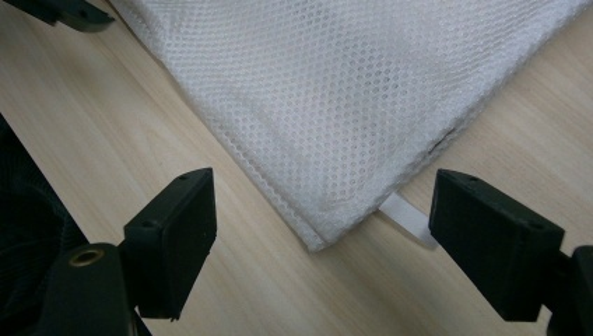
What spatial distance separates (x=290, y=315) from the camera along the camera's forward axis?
0.461ft

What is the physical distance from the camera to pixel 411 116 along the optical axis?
14.0 centimetres

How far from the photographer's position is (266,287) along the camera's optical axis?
0.474 feet

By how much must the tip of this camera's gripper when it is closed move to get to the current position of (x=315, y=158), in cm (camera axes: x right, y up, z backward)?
(0.1, 1.1, -3.6)

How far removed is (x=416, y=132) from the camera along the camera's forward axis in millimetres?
139

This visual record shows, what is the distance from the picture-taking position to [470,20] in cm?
14.2

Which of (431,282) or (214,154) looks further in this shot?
(214,154)

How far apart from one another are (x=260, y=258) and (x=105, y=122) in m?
0.12

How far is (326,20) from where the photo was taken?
15.6cm

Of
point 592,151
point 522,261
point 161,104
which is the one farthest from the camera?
point 161,104

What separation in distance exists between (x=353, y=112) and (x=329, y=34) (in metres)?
0.04

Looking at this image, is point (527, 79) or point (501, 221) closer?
point (501, 221)

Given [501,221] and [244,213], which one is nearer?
[501,221]

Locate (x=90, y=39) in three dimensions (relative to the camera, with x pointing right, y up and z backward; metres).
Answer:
(-0.128, 0.080, -0.188)

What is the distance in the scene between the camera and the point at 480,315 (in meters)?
0.13

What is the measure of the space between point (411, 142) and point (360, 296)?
0.241 ft

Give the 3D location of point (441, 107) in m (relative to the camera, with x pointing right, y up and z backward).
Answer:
(0.066, 0.028, -0.138)

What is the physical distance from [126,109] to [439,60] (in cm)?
17.0

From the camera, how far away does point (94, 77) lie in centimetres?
18.3

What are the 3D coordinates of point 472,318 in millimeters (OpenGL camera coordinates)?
(74, -63, -127)

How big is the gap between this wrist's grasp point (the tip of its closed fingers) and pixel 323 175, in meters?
0.03

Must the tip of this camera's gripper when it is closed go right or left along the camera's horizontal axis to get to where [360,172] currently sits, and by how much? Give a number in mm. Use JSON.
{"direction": "right", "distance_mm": 21}

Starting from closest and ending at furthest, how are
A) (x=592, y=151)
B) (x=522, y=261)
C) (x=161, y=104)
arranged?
(x=522, y=261)
(x=592, y=151)
(x=161, y=104)

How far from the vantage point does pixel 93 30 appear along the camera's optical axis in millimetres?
152

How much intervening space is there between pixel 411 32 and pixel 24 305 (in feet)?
0.90

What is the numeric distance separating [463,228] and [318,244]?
70 millimetres

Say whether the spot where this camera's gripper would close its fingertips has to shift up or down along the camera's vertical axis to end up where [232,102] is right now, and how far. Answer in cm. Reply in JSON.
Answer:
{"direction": "up", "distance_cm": 4.1}
